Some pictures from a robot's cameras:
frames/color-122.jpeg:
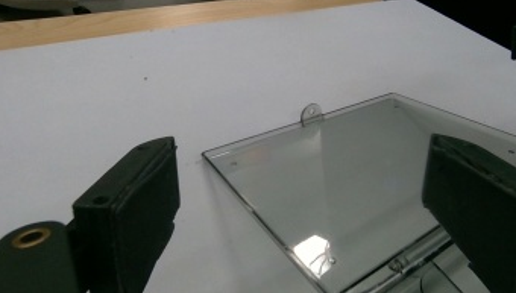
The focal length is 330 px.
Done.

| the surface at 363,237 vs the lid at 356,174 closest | surface at 363,237 |
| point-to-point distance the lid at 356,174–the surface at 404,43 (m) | 0.23 |
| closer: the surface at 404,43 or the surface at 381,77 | surface at 381,77 |
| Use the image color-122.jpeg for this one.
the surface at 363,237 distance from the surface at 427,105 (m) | 0.16 |
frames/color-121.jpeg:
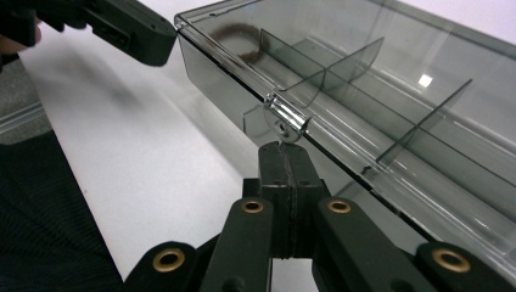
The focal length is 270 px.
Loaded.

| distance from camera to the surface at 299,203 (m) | 0.07 |
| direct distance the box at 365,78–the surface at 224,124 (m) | 0.11 |
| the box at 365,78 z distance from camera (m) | 0.19 |
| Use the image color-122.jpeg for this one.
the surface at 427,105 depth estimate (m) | 0.29 |
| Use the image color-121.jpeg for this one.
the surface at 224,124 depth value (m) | 0.17 |
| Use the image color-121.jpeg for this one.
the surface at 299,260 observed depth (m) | 0.11 |
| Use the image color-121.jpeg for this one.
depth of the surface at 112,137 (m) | 0.16 |
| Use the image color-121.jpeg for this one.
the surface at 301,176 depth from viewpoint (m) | 0.08 |
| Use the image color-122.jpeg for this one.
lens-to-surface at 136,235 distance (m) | 0.07 |
